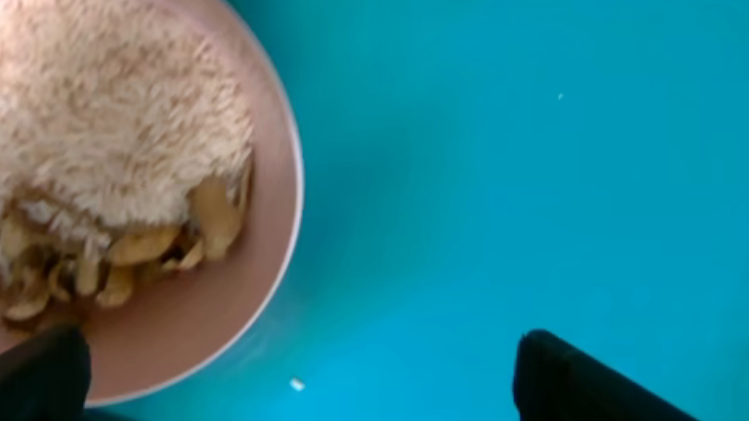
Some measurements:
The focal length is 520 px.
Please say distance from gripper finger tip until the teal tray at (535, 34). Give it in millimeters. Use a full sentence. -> Right now, the teal tray is 133 mm from the gripper tips.
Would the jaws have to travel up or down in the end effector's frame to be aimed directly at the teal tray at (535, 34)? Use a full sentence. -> To aim directly at the teal tray at (535, 34), the end effector must shift, in its own frame, up.
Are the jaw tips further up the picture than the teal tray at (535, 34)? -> No.
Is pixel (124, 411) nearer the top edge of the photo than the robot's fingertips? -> No.
